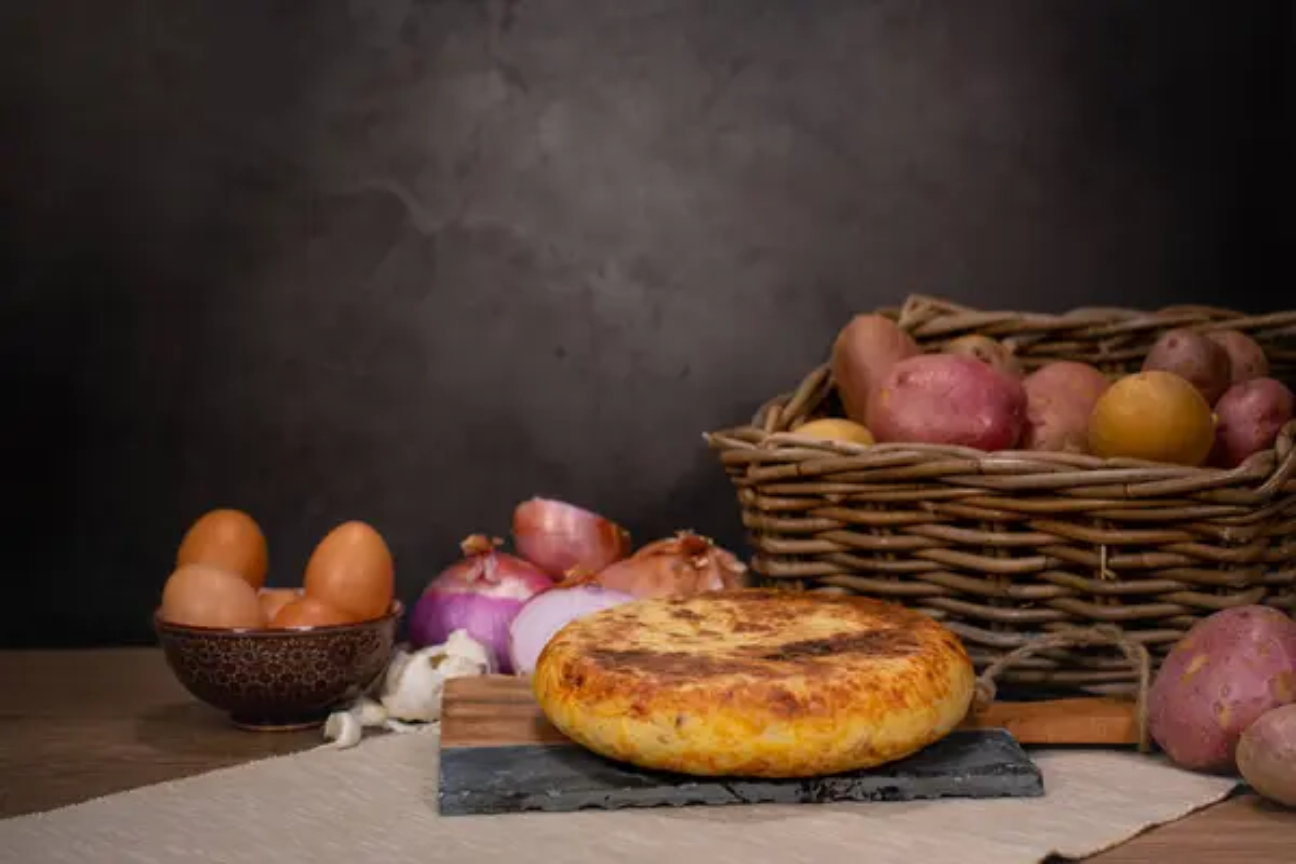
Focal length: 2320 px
Which of these two is further from the camera: the raw potato at pixel [949, 405], the golden brown crust? Reply in plain English.
The raw potato lies farther out.
dist the brown egg at pixel [210, 599] to the golden brown crust at pixel [754, 681] (meters)? Reply in plain English.
It comes to 0.33 m.
Estimate the actual length of the ceramic bowl. In meters, please. Reply in plain English.
My estimate is 0.12 m.
larger object among the raw potato at pixel [949, 405] and the brown egg at pixel [210, 599]? Reply in plain English.
I'd go with the raw potato.
Depth of the red onion at pixel [675, 569] from the viewer (meters)? Reply in plain English.
It's roughly 1.41 m from the lens.
i need the depth for the brown egg at pixel [210, 599]
In meters, please. Reply in plain English.
1.25 m, roughly.
How do the golden brown crust and the red onion at pixel [675, 569] compare in size? Which is bigger? Reply in plain English.
It'd be the golden brown crust.
